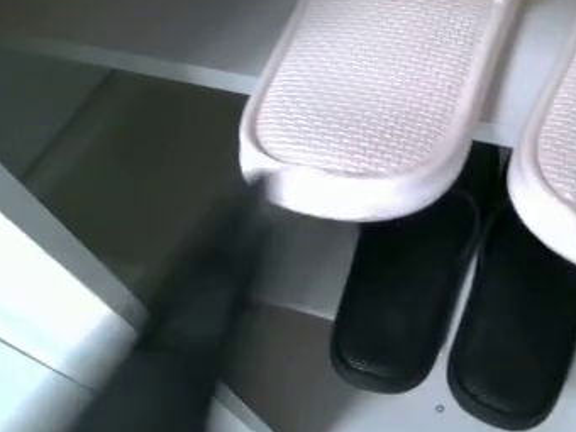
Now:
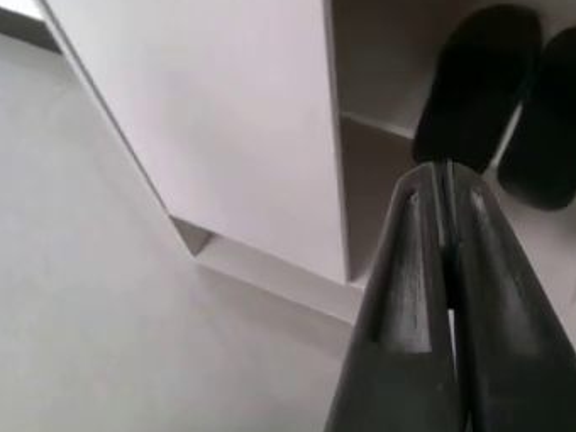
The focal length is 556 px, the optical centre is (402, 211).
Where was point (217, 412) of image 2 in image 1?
out of view
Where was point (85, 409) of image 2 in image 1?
out of view
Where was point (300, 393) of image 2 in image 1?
out of view
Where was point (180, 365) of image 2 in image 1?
out of view
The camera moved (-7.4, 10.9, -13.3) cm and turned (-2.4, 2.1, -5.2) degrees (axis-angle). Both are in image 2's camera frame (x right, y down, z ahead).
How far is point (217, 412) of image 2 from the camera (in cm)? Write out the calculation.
Match in image 1: out of view, so can't triangulate
Estimated depth ~ 74.1 cm
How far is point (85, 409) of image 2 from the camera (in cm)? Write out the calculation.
Match in image 1: out of view, so can't triangulate
Estimated depth ~ 75.2 cm
